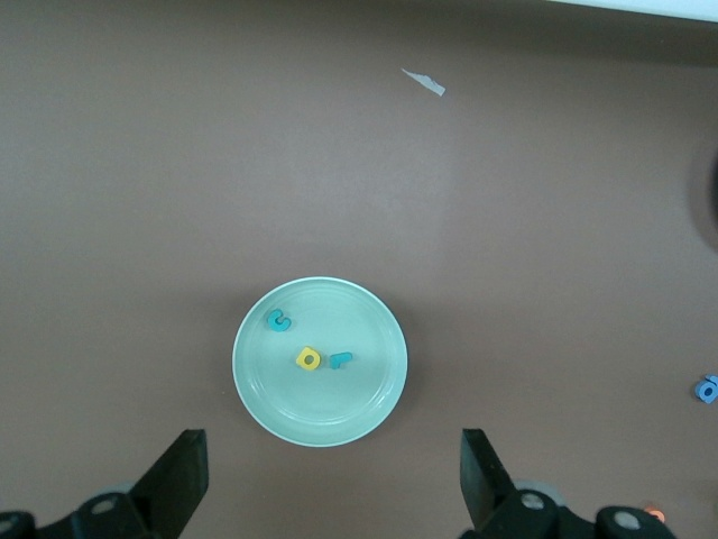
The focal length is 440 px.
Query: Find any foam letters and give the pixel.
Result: (309,350)
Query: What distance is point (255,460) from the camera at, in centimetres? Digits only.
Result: 52.9
